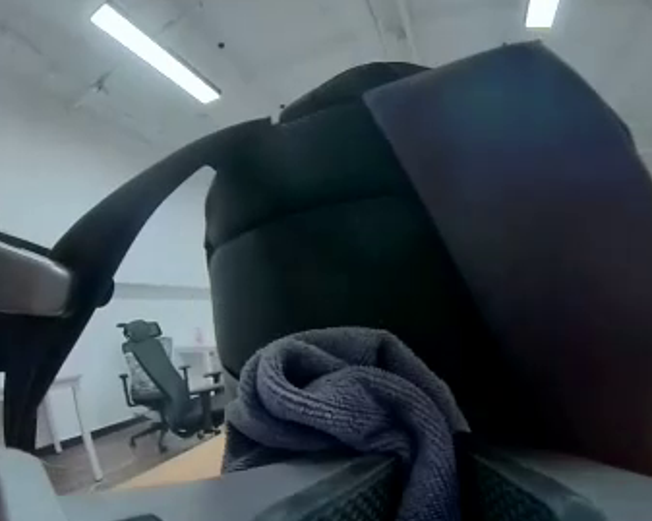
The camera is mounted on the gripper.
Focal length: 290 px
Comparing pixel (x=324, y=144) and pixel (x=254, y=318), the more distant object is pixel (x=254, y=318).
In the depth comparison of pixel (x=207, y=97) and pixel (x=314, y=219), the closer one is pixel (x=314, y=219).
distance from pixel (x=324, y=144) to pixel (x=376, y=425) is roughly 0.13 m
Of pixel (x=368, y=41) and pixel (x=376, y=425), nearest the camera position is pixel (x=376, y=425).
The picture puts pixel (x=171, y=336) at a depth of 3.59 m.
In the real scene, pixel (x=368, y=41) and pixel (x=207, y=97) are separated by 1.48 m, point to point.
